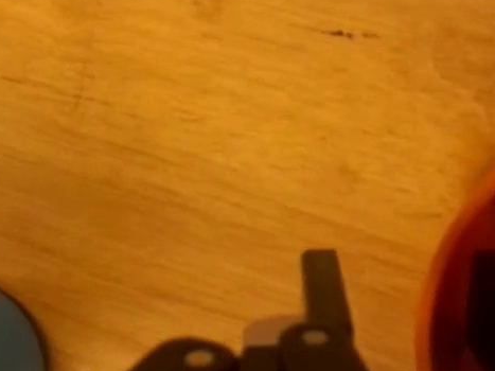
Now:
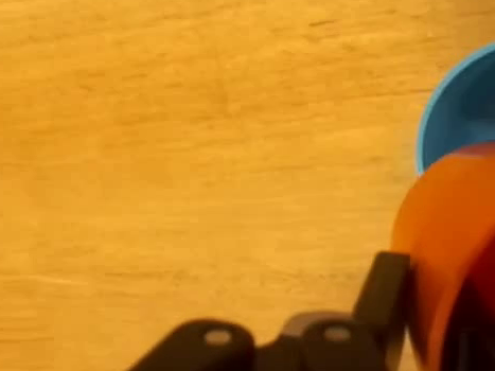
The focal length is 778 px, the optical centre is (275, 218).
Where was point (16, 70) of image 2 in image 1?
out of view
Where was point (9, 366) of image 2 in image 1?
out of view
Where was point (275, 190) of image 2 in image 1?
out of view
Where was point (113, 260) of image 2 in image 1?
out of view
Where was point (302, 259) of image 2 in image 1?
out of view
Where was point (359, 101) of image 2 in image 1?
out of view
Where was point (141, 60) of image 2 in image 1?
out of view
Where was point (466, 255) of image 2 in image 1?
moved
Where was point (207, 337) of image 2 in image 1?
on the gripper
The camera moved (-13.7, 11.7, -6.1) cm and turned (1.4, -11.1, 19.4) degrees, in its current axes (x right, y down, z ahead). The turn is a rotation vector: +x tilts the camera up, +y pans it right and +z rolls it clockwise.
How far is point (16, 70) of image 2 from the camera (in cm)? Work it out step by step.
Match in image 1: out of view, so can't triangulate
Depth by eye ≈ 40.1 cm
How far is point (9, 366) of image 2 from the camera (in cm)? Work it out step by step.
Match in image 1: out of view, so can't triangulate
Depth by eye ≈ 45.7 cm
